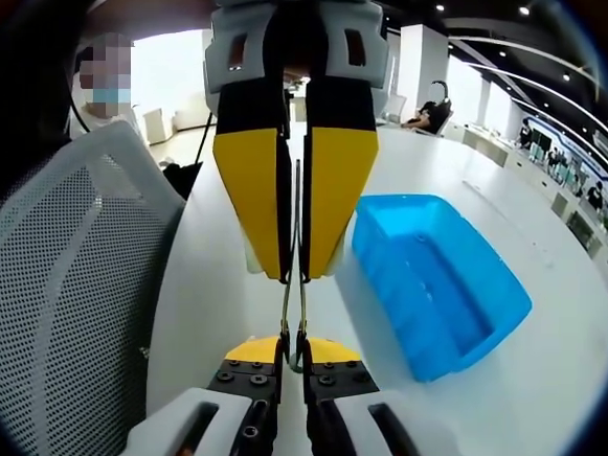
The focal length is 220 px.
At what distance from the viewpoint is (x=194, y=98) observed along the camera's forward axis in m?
3.318

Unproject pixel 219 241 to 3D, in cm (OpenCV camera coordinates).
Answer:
(-8.9, 1.3, 22.1)

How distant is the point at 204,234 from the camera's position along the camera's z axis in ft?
0.749

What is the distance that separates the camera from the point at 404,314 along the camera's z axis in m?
0.137

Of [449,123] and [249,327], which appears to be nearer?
[249,327]

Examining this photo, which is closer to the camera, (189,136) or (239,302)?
(239,302)

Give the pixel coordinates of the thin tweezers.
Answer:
(293, 258)

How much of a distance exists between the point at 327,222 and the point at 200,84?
14.968ft

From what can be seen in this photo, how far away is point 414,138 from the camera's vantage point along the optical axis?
0.710 meters

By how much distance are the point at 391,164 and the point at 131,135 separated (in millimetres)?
465

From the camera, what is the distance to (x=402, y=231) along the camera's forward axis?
0.764 feet

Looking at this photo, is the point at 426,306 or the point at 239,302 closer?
the point at 426,306

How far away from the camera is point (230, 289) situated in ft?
0.572

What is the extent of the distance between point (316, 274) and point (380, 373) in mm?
115

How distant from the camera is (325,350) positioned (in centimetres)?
8.8

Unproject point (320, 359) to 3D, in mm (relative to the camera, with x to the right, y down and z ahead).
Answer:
(7, 55, 81)

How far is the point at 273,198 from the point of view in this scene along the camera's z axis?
6.2cm

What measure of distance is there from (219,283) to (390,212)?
178 mm
